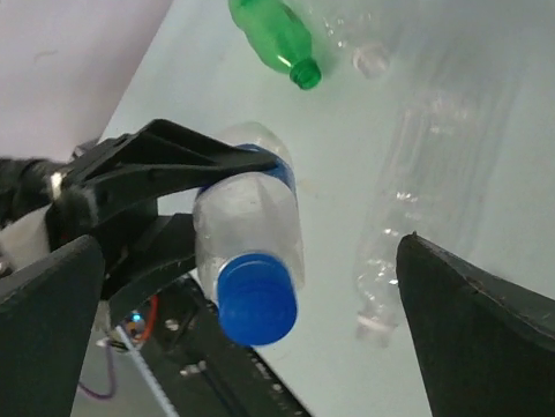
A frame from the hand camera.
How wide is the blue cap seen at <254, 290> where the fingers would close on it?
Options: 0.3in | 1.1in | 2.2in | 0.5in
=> 1.1in
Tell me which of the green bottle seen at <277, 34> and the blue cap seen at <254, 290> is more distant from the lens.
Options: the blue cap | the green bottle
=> the green bottle
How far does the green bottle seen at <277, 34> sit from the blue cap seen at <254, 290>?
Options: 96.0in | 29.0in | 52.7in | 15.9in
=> 15.9in
